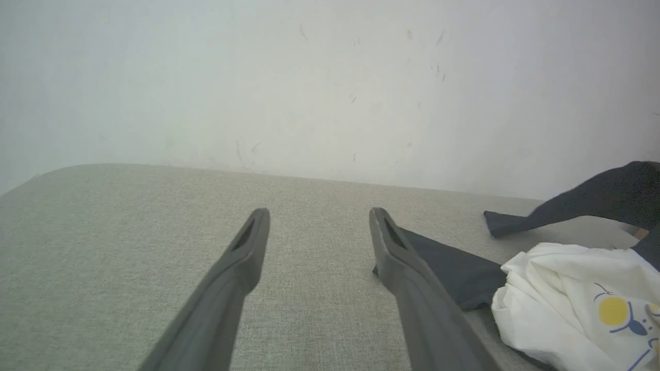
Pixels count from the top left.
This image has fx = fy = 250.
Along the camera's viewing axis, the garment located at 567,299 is 22.2cm out.
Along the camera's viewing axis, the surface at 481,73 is 53.5cm out.
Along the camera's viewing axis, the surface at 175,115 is 52.5cm out.
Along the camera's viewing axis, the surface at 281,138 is 57.1cm out.
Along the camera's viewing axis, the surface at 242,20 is 44.9cm out.
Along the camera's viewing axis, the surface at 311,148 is 59.1cm out.
